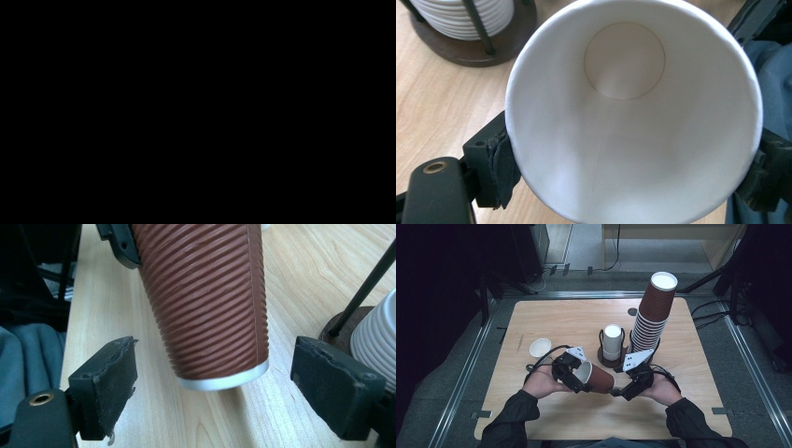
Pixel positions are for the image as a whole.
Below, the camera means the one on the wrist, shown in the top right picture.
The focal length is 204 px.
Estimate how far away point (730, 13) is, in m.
0.273
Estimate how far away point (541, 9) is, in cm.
21.4
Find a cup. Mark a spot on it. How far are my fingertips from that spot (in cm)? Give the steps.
Where the fingertips would meet: at (611, 115), depth ≈ 11.2 cm
Cup: at (630, 116), depth ≈ 13.5 cm
Forward = object depth - fingertip depth = 13.5 - 11.2 = 2.3 cm
Right of the fingertips ≈ 1.4 cm
Down from the fingertips ≈ 0.1 cm
Distance = √(forward² + right² + down²) = √(2.3² + 1.4² + 0.1²) = 2.7 cm
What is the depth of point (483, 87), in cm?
18.0
